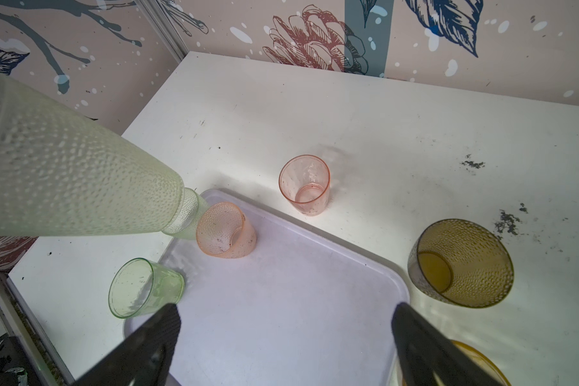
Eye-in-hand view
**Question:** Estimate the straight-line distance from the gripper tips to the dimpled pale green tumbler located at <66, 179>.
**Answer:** ~5.1 inches

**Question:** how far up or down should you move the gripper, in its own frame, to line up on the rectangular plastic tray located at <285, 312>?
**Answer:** 7.9 inches down

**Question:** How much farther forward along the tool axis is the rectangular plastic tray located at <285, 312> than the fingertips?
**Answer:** ~5.6 inches

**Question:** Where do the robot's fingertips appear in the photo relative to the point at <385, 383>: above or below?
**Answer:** above

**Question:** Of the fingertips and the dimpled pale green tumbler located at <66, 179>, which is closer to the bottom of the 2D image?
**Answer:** the fingertips

